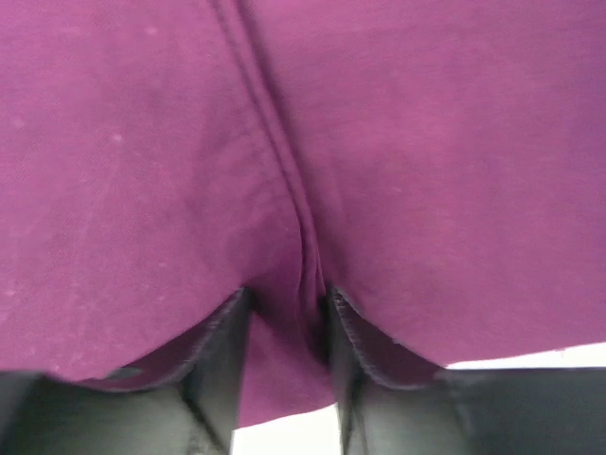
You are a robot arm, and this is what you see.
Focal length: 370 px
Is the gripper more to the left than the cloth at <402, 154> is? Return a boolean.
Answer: True
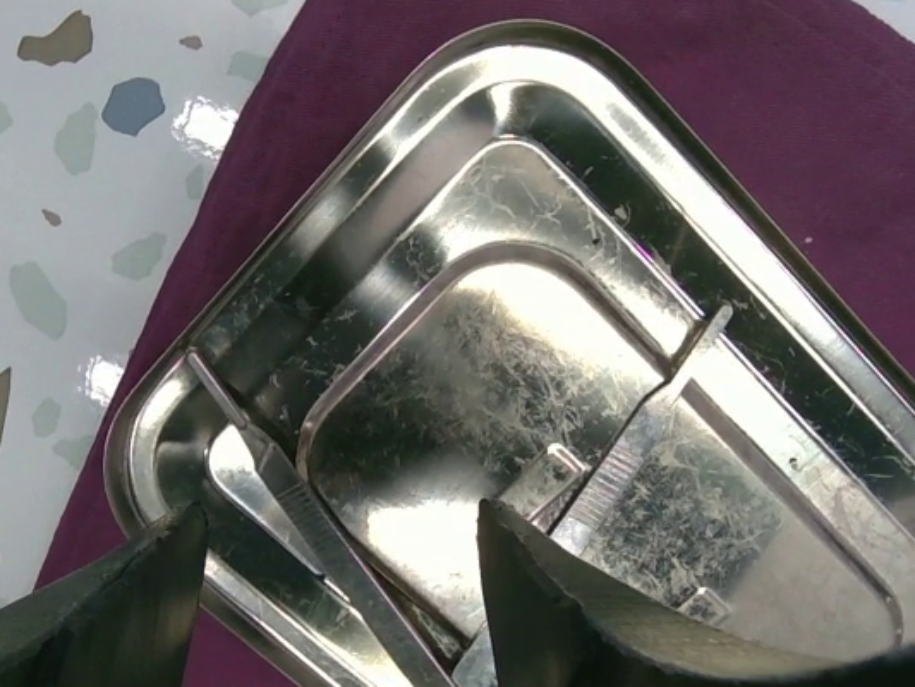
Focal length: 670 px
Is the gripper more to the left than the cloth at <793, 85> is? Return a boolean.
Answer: True
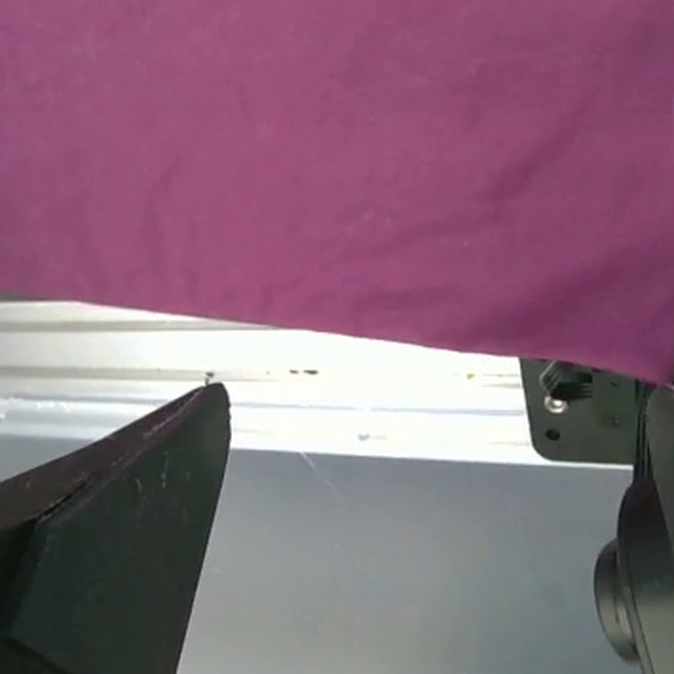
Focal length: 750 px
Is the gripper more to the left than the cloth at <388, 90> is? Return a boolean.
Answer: False
